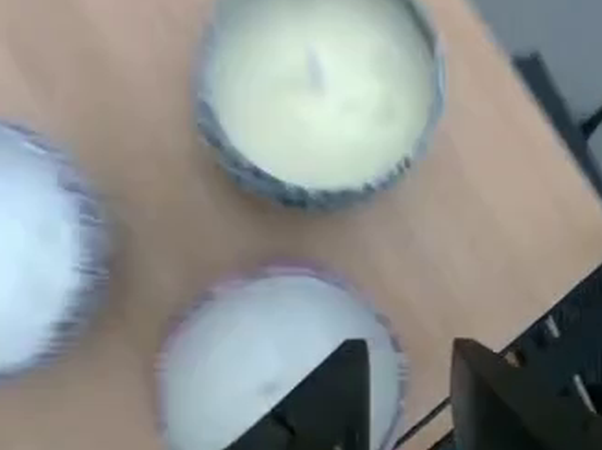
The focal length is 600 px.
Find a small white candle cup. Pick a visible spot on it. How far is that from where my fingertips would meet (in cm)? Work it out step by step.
Where the fingertips would meet: at (405, 361), depth: about 10.9 cm
Small white candle cup: at (318, 82), depth: about 13.6 cm
Forward = object depth - fingertip depth = 13.6 - 10.9 = 2.7 cm
Right of the fingertips: about -1.7 cm
Down from the fingertips: about -5.9 cm
Total distance = sqrt(forward^2 + right^2 + down^2) = sqrt(2.7^2 + (-1.7)^2 + (-5.9)^2) = 6.7 cm
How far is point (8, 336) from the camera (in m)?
0.122
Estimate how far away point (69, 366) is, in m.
0.294
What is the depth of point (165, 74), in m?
0.161
